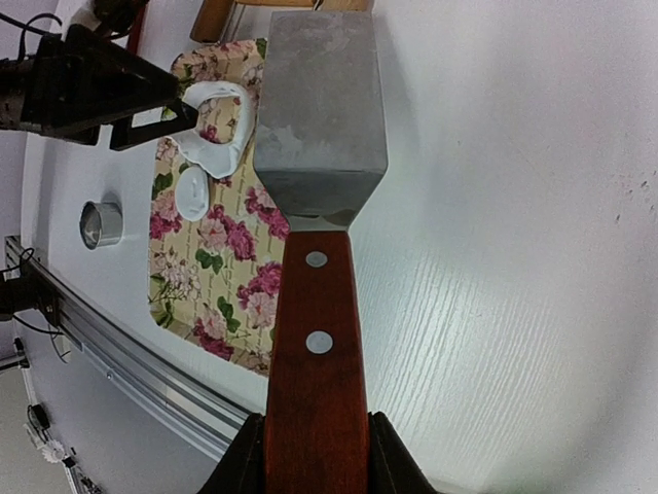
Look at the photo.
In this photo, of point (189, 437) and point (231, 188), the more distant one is point (189, 437).
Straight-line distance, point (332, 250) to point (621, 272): 21.8 centimeters.
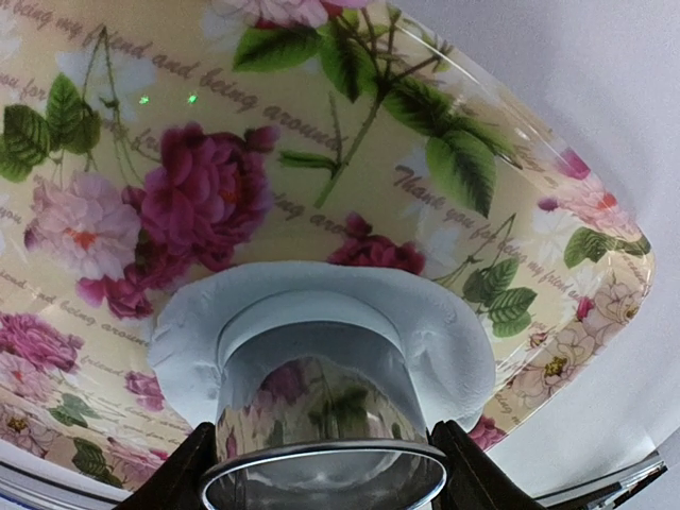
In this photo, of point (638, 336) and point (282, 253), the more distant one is point (638, 336).
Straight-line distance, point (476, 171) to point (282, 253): 5.0 centimeters.
